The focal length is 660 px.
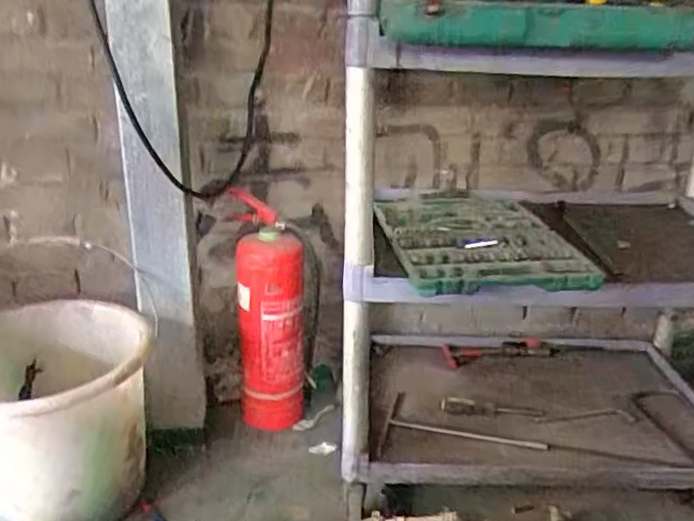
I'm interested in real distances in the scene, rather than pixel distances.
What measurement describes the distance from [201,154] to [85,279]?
0.339m

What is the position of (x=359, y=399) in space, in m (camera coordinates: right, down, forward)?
(0.019, 0.218, 1.031)

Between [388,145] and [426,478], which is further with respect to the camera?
[388,145]

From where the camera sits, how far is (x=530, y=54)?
767mm

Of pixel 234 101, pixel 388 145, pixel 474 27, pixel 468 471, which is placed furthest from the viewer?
pixel 388 145

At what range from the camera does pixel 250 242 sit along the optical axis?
3.786 ft

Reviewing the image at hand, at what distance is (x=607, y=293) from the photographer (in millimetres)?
899

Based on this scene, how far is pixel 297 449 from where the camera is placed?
1284mm

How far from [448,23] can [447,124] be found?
0.534 meters

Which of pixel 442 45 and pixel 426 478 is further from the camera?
pixel 426 478

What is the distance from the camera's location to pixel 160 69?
1.002 metres

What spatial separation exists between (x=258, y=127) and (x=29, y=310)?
52.5cm

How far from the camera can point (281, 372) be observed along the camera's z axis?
1.273m

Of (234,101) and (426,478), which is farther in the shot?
(234,101)

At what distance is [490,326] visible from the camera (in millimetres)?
1467

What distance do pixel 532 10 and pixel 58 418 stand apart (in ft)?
2.619

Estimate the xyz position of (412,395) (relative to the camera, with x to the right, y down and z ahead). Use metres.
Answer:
(0.123, 0.253, 1.231)

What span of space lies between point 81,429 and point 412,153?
2.497 ft

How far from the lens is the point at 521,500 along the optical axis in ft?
3.582

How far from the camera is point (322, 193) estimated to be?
1263 millimetres

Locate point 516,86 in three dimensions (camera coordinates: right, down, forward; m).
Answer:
(0.350, -0.360, 1.358)

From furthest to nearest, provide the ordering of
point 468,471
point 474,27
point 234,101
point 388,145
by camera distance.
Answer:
point 388,145 → point 234,101 → point 468,471 → point 474,27

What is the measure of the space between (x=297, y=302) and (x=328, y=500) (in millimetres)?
355
